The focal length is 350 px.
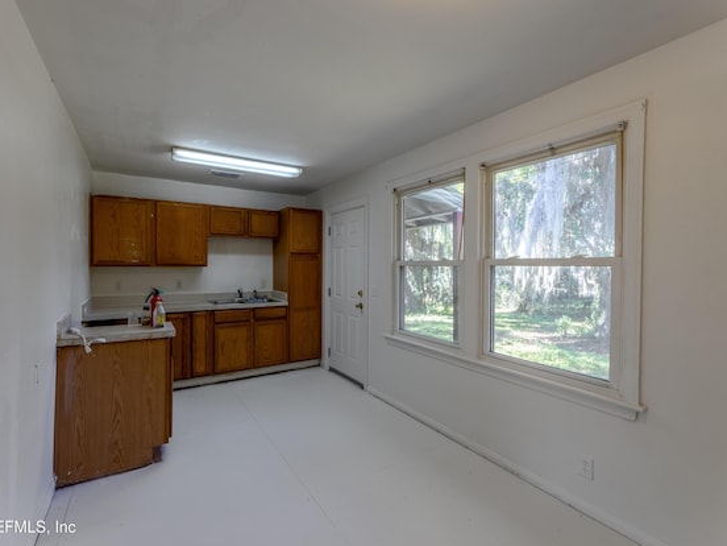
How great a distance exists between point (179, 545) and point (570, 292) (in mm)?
2483

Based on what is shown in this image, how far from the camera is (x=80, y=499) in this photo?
1997 mm

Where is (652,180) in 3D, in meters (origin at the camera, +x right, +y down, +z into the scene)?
(1.41, -0.46, 1.77)

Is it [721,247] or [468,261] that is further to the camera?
[468,261]

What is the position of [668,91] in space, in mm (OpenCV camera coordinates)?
(1438, -858, 1711)

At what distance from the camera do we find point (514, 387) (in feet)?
7.74

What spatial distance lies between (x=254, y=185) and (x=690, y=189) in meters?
4.13

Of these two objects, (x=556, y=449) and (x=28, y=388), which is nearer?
(x=28, y=388)

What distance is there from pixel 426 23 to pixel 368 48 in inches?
12.0

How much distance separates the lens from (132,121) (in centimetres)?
254

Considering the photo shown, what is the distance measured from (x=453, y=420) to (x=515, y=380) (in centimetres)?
70

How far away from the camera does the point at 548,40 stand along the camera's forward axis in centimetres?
166

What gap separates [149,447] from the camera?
2347 millimetres

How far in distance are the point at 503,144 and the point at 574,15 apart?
0.95 metres

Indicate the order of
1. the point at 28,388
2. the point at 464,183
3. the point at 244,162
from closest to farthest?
1. the point at 28,388
2. the point at 464,183
3. the point at 244,162

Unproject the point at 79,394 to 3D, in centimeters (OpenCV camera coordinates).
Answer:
(-178, 76, 215)

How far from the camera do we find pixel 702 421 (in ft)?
5.28

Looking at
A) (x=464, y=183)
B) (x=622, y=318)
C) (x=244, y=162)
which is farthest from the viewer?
(x=244, y=162)

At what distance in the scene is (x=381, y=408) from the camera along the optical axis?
3.39 meters

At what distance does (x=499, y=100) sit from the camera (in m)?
2.27

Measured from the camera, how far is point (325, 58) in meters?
1.80

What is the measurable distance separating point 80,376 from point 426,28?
276cm
